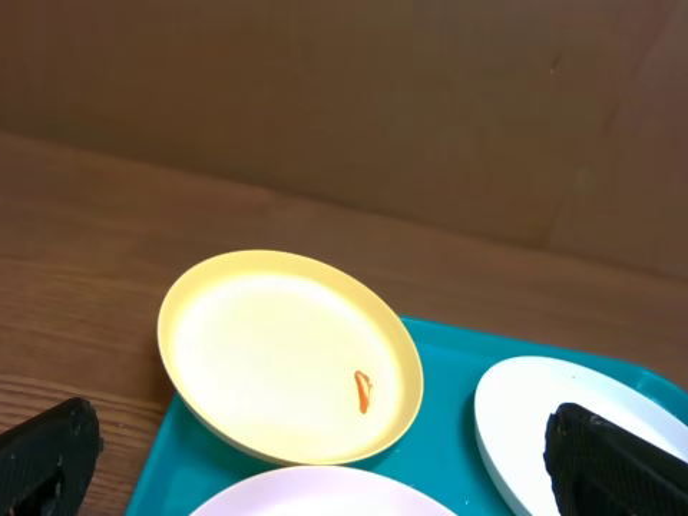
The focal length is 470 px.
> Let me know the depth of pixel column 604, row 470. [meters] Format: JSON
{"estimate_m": 0.079}
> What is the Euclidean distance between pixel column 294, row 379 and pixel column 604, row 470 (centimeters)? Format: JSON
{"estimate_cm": 25.8}
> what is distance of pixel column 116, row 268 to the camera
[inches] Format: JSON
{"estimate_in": 15.2}
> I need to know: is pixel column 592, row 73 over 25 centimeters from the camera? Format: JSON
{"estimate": true}
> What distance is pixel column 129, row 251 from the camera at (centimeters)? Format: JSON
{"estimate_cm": 41.0}
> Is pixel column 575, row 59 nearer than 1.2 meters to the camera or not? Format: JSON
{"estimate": true}
